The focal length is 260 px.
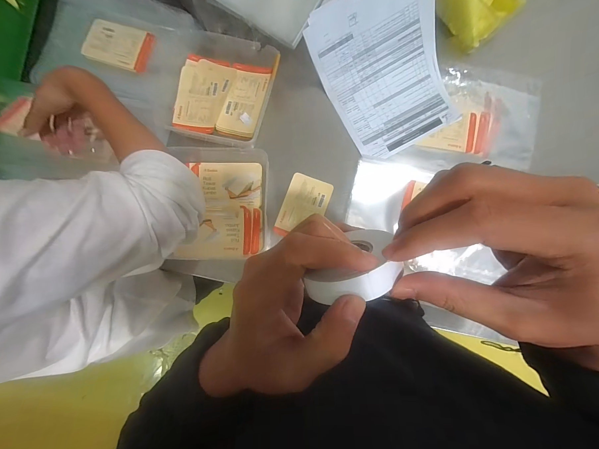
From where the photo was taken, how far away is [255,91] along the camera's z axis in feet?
1.632

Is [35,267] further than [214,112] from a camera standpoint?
No

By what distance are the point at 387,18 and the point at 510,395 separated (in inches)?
22.84

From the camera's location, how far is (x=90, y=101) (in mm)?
314

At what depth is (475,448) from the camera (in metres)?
0.276

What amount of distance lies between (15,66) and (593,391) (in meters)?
0.957

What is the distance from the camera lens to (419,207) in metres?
0.131

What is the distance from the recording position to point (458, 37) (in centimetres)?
52.5

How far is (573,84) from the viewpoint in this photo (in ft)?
2.074

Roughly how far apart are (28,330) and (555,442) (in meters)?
0.545

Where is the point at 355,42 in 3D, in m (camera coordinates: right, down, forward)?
(0.104, -0.340, 0.484)

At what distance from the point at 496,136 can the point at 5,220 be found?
703 mm

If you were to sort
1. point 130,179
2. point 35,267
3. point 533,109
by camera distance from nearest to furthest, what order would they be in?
1. point 35,267
2. point 130,179
3. point 533,109

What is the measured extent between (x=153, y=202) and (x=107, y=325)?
26.2cm

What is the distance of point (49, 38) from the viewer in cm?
53.4

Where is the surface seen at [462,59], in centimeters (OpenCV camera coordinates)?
(33.4, -34.1, 53.3)

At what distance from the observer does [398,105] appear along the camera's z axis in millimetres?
527

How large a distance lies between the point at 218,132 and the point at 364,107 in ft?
0.979

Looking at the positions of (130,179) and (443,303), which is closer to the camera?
(443,303)

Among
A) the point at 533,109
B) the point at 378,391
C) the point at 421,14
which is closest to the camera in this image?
the point at 378,391

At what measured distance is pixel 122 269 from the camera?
0.277 metres

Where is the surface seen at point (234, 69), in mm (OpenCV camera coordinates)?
(-125, -300, 501)

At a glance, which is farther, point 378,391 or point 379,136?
point 379,136
